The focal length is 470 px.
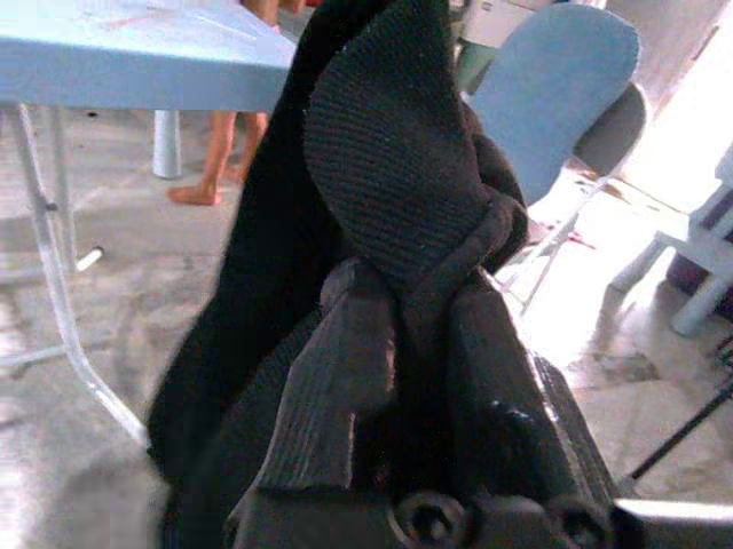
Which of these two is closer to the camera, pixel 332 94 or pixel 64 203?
pixel 332 94

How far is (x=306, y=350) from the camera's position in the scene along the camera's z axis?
0.065 m

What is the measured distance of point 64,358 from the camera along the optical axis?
917 millimetres

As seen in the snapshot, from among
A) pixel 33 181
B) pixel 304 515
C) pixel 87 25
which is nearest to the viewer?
pixel 304 515

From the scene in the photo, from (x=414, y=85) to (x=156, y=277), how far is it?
1.187 m

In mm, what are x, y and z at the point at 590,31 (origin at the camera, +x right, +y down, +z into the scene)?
(437, -468, 920)

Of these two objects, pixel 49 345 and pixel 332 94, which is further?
pixel 49 345

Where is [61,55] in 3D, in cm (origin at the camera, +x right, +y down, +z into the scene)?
(-19.3, -13.4, 29.3)

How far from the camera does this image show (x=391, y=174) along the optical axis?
7.9 cm

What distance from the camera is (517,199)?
0.344 feet

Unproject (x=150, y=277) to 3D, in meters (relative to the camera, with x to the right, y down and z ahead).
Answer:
(-0.533, 0.022, 1.140)

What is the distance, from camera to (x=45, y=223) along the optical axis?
0.715 meters

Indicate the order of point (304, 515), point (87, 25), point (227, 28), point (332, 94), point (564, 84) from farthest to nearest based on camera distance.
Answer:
point (564, 84) > point (227, 28) > point (87, 25) > point (332, 94) > point (304, 515)

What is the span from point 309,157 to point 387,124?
1.5 cm

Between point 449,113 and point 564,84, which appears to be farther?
point 564,84

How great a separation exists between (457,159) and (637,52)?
1.011 m

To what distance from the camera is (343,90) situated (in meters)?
0.083

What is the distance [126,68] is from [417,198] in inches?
12.56

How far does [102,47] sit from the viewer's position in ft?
1.000

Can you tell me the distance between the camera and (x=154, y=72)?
0.327m

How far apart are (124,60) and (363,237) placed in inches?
12.44

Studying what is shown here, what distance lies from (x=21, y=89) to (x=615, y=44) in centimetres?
96.4

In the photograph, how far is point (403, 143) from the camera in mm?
81
